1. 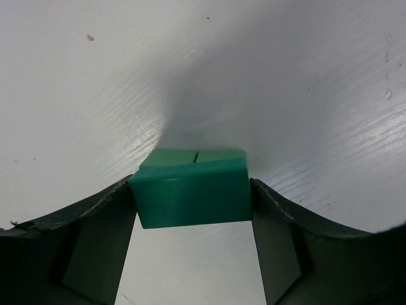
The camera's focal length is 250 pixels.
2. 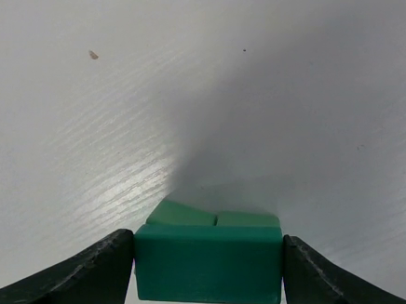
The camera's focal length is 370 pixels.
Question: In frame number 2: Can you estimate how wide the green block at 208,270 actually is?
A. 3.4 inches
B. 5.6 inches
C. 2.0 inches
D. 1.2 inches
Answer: D

